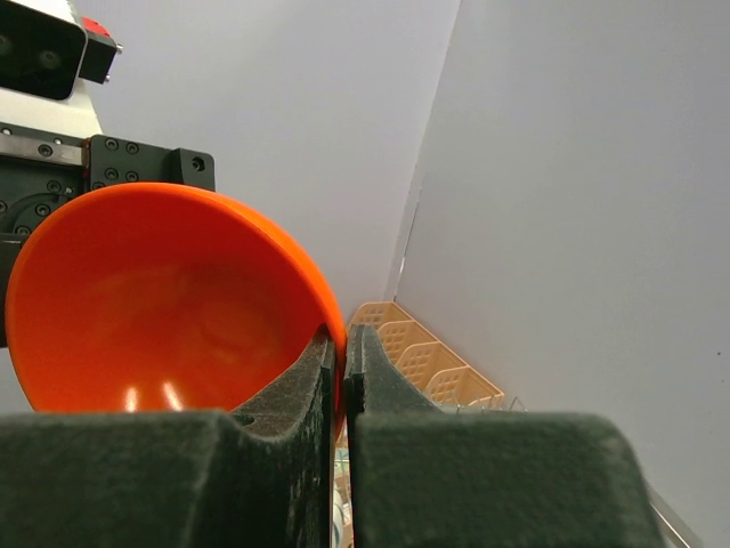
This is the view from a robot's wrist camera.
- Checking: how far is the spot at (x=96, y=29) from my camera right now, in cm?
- 22.2 cm
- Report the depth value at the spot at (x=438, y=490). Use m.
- 0.031 m
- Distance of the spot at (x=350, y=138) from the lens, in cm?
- 77.2 cm
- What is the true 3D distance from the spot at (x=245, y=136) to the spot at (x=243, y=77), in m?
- 0.083 m
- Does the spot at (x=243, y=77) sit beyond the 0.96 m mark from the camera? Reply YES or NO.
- NO
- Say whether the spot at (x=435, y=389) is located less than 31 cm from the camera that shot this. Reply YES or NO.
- NO
